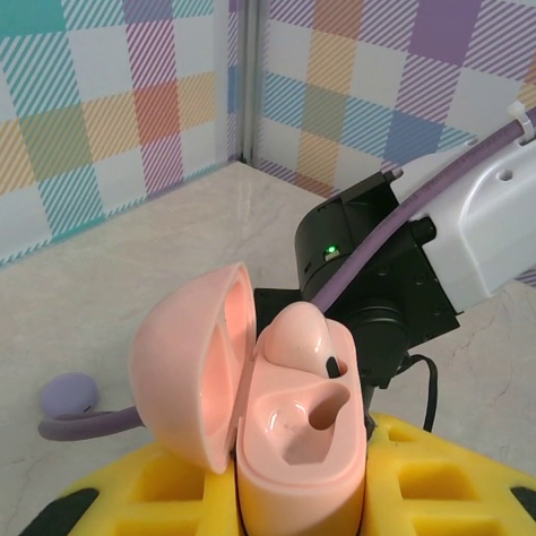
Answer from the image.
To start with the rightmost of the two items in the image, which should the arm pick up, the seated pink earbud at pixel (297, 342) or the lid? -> the seated pink earbud
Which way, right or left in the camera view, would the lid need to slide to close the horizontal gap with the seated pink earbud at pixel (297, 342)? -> right
